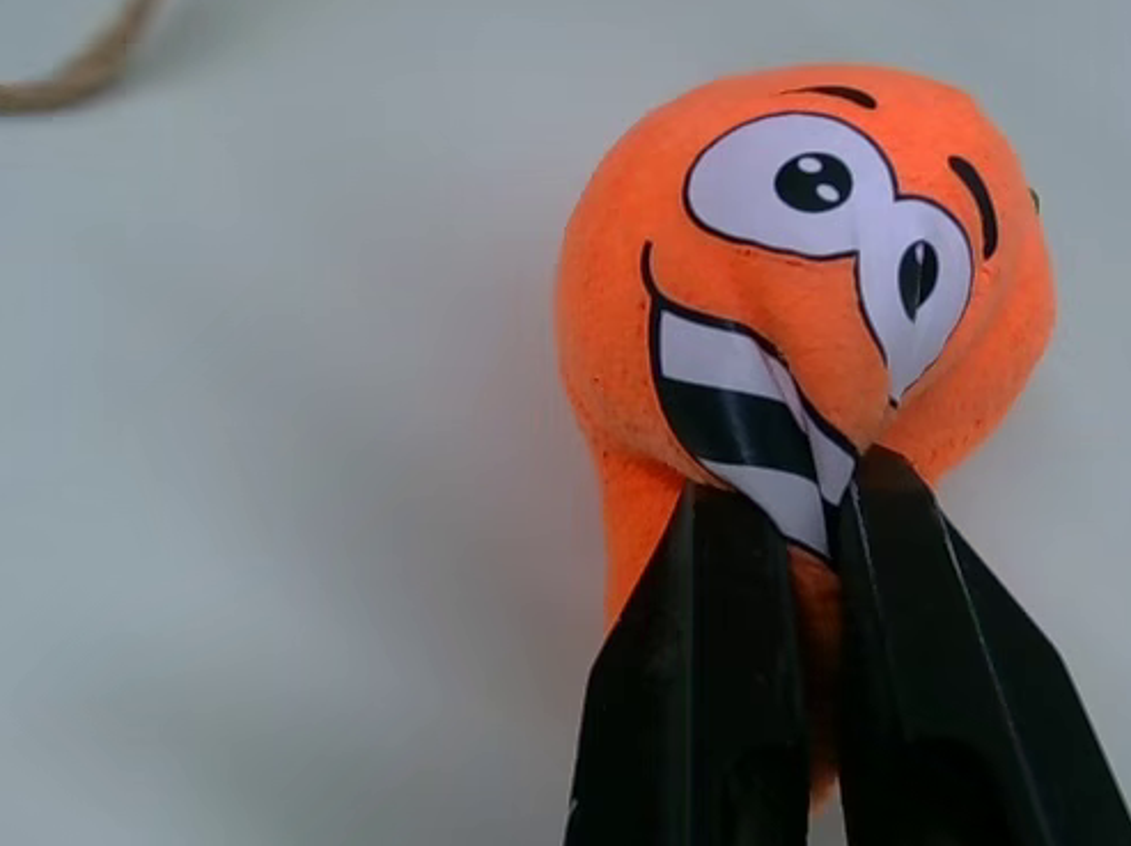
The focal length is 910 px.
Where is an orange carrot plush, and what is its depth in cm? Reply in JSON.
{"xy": [801, 283], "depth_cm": 8.0}
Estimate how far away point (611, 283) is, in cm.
8.6
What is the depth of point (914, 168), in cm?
8.7
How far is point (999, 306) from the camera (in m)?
0.098
